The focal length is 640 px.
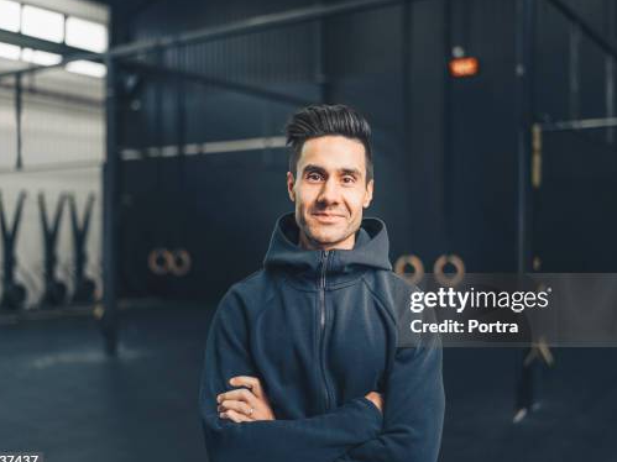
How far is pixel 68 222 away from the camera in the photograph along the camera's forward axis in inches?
343

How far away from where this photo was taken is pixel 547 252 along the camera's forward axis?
19.3ft

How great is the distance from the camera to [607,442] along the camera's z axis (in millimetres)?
2824

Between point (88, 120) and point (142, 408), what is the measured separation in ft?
21.1

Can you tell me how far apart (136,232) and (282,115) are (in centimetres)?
295

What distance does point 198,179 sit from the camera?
8559 mm

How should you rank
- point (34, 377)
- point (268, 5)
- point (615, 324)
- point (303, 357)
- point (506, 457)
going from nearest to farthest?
point (303, 357)
point (506, 457)
point (34, 377)
point (615, 324)
point (268, 5)

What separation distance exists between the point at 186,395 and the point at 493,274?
3.36m

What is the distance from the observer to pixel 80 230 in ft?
27.9

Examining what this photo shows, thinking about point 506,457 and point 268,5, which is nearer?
point 506,457

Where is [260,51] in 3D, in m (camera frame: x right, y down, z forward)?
(-0.61, -2.28, 8.04)

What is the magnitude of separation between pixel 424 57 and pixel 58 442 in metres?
5.37

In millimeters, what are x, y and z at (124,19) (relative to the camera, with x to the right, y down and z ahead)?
(-2319, -2673, 8061)

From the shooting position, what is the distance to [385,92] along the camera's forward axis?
22.9 ft

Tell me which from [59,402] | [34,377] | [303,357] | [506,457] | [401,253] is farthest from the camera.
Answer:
[401,253]

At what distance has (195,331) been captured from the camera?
6188 millimetres

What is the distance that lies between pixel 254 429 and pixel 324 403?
0.10 m

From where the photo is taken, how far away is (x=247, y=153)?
8.02 metres

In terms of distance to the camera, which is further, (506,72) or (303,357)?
(506,72)

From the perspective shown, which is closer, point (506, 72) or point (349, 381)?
point (349, 381)

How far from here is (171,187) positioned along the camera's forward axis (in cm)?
869

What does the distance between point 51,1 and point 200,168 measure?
3515mm

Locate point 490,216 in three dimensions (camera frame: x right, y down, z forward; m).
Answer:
(1.79, -0.14, 6.21)
